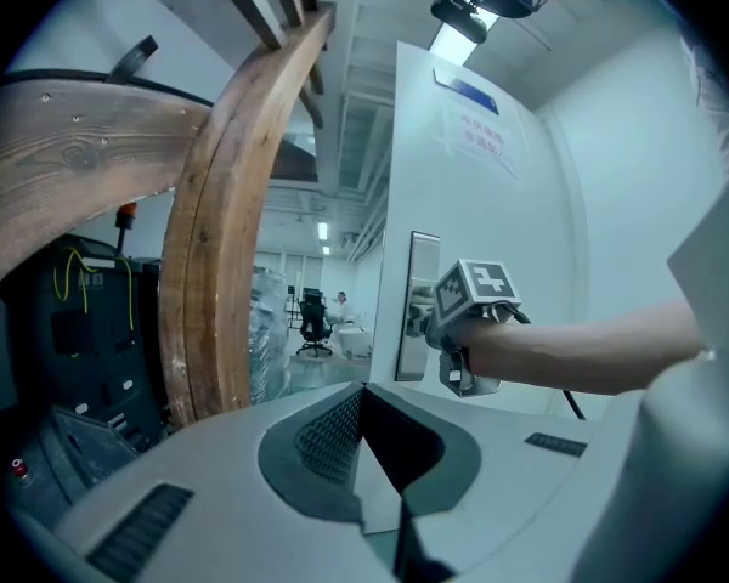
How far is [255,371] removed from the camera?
2.473 ft

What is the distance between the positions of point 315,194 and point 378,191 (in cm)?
89.7

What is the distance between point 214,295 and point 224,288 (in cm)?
2.7

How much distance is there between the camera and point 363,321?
331.2 centimetres

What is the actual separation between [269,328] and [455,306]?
89.1cm

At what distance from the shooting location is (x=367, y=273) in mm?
3316

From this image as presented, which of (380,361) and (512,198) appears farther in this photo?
(512,198)

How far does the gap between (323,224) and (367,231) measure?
32.22 inches

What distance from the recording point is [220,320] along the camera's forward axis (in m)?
0.284

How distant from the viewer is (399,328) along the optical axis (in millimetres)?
369

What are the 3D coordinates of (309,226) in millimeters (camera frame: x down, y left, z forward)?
(-1200, 1010, 3190)

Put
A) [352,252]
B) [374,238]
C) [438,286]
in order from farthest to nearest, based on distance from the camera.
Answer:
[352,252]
[374,238]
[438,286]

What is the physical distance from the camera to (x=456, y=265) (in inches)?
8.51

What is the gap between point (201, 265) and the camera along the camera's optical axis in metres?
0.259

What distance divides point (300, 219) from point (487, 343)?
11.575 feet

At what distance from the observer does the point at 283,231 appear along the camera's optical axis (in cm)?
315.6

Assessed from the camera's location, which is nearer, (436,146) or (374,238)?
(436,146)

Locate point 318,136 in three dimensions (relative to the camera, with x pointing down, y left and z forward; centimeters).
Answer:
(-133.8, 38.4, 128.5)

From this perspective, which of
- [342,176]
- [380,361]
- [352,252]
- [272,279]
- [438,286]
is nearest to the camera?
[438,286]

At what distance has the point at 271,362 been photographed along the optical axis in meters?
0.901

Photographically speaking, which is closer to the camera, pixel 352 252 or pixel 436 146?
pixel 436 146

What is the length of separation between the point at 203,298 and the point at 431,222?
0.476 meters

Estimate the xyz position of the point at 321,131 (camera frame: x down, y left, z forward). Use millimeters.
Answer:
(-1338, 352, 1231)
